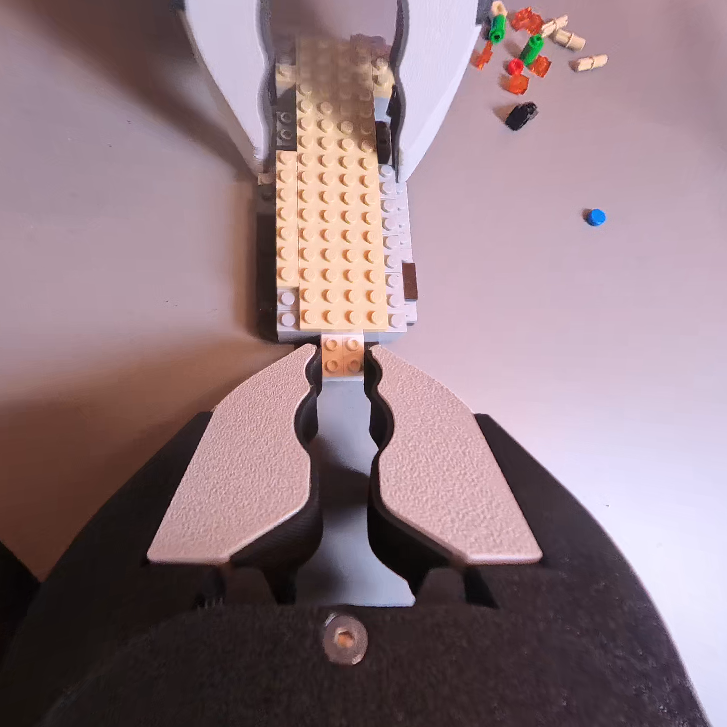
Q: Is distance camera to the surface at [305, 145] smaller than 7.1 cm? (Y/N)
A: N
Q: From the viewpoint of this shot, is the surface at [165, 523] under 3 cm away? (Y/N)
A: N
Q: Given the surface at [185, 185] and the surface at [78, 338], return the one farther from the camera.
A: the surface at [185, 185]
Q: Is the camera more than 10 cm away from the surface at [127, 504]? (Y/N)
A: N
Q: Report the depth value at the surface at [462, 318].
A: 17.0 cm
